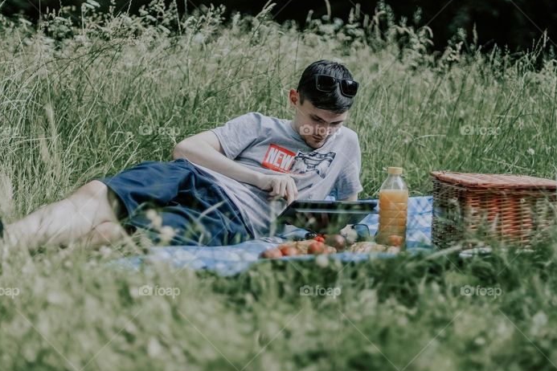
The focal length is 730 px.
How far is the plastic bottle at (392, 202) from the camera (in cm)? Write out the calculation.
Endpoints: (395, 166), (391, 245)
True size ≈ 31.4 cm
Size in pixels = sqrt((395 - 391)^2 + (245 - 166)^2) = 79 px
Depth = focal length * true size / size in pixels = 730 * 31.4 / 79 = 290.2 cm
